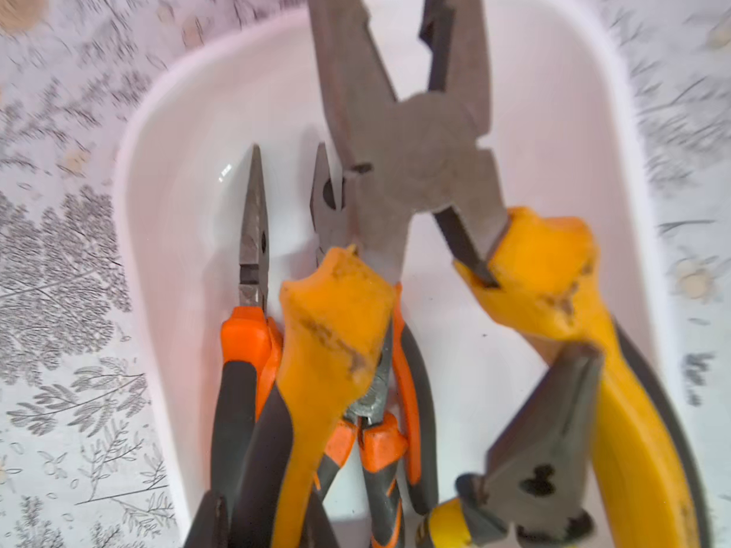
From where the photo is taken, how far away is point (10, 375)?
0.186 meters

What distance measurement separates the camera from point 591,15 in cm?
18.1

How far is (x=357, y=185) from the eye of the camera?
0.076 m

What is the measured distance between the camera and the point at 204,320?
188 millimetres

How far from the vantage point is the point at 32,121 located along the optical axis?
0.587 feet

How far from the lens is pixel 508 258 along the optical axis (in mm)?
87

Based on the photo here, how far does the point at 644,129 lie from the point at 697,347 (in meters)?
0.084

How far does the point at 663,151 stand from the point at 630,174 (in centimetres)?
1.3

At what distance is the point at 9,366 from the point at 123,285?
0.277 ft

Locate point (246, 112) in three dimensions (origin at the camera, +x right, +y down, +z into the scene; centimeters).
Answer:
(-5.6, -7.0, 17.8)

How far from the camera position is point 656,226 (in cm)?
18.9

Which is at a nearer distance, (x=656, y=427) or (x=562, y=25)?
(x=656, y=427)

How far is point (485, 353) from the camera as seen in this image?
0.607ft

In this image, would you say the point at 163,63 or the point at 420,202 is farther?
the point at 163,63

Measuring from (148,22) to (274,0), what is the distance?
0.063 m

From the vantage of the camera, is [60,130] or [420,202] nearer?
[420,202]

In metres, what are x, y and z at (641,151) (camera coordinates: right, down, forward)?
(0.105, -0.045, 0.186)

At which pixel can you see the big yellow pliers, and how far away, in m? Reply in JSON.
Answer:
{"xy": [403, 147], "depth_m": 0.080}
